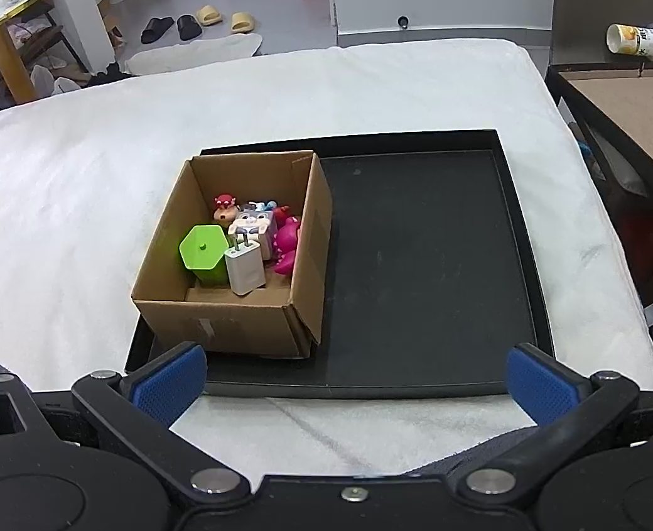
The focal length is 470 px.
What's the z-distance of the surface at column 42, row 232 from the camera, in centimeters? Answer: 62.3cm
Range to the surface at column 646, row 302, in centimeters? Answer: 72.7cm
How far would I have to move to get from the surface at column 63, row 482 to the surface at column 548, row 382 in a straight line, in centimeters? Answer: 10.0cm
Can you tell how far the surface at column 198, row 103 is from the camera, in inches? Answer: 30.3in
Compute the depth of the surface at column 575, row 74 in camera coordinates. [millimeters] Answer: 700mm
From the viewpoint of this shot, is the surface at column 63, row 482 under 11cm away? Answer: yes
